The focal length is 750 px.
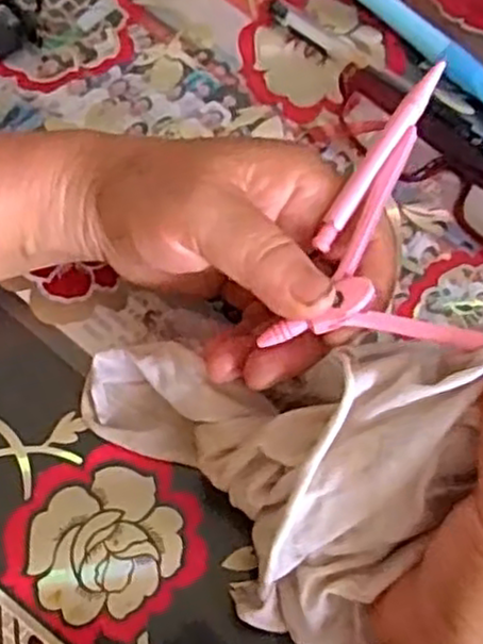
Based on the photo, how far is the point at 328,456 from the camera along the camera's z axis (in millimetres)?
237

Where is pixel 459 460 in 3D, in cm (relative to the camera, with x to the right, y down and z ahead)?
(6.9, 4.5, 23.7)

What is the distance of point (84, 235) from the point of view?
28.2 cm

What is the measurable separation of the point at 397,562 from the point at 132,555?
10.5 cm

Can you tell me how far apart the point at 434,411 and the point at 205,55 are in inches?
8.93

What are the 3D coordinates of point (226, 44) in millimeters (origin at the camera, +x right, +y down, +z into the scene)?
(-8, -128, 385)

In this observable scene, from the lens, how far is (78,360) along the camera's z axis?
0.320 metres

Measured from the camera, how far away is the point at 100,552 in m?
0.284

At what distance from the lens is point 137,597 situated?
27.8 centimetres

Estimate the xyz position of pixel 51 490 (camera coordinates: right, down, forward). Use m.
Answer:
(-0.076, 0.069, 0.293)

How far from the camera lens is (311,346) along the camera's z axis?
0.259 meters

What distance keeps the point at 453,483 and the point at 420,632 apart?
0.159ft

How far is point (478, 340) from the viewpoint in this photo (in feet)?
0.757

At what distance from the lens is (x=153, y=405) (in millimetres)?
307

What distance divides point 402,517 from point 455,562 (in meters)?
0.027

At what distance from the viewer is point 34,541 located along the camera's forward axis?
0.933 feet

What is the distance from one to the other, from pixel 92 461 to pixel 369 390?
123mm

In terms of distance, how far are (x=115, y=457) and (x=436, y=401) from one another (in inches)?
5.26
